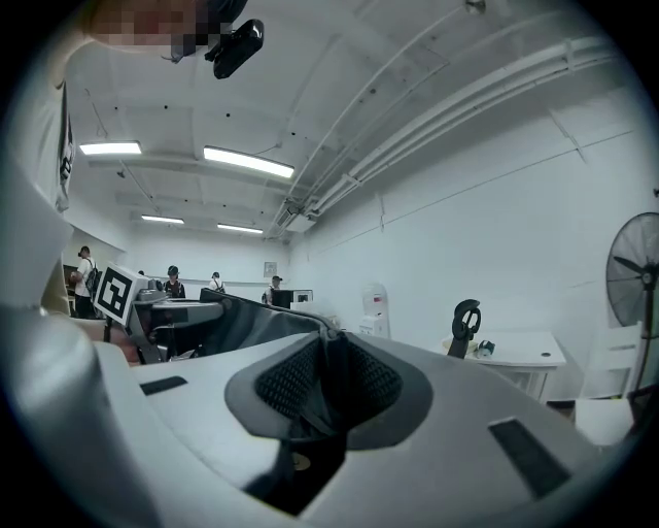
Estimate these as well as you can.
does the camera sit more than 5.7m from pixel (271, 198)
Nope.
